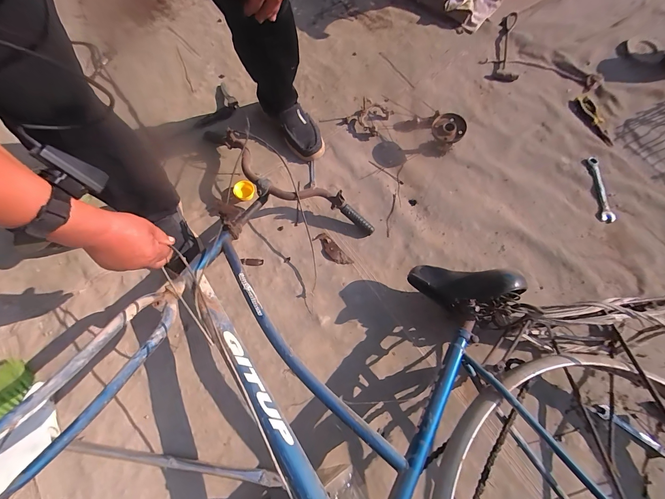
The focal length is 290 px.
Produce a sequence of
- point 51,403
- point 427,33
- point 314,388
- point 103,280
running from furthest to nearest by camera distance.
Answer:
point 427,33 → point 103,280 → point 51,403 → point 314,388

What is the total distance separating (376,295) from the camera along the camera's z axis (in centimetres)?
72.5

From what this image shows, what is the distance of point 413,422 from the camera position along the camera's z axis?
63.4 centimetres

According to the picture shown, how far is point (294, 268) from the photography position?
29.45 inches

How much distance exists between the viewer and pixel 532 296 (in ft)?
2.335

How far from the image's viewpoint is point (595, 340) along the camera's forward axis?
0.661 meters

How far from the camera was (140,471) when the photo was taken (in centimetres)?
59.6

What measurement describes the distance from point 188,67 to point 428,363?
1.129 m

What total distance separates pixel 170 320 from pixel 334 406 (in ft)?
1.199

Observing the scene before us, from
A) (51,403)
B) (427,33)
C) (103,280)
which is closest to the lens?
(51,403)

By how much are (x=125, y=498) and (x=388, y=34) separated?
1.448 meters

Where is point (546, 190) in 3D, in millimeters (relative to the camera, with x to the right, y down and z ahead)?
(586, -162, 795)

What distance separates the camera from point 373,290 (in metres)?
0.728

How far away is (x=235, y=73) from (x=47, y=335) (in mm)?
893

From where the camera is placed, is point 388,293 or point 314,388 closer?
point 314,388

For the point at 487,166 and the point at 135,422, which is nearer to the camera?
the point at 135,422

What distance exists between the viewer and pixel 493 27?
3.401ft

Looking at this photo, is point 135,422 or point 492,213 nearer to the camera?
point 135,422

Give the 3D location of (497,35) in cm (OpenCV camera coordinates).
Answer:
(58.1, -75.7, 102.6)

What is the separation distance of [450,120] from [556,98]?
42.9cm

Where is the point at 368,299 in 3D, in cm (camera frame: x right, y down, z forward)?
(8.9, 12.5, 72.0)

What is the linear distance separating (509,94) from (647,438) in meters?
0.938

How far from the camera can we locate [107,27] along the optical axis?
93.9cm
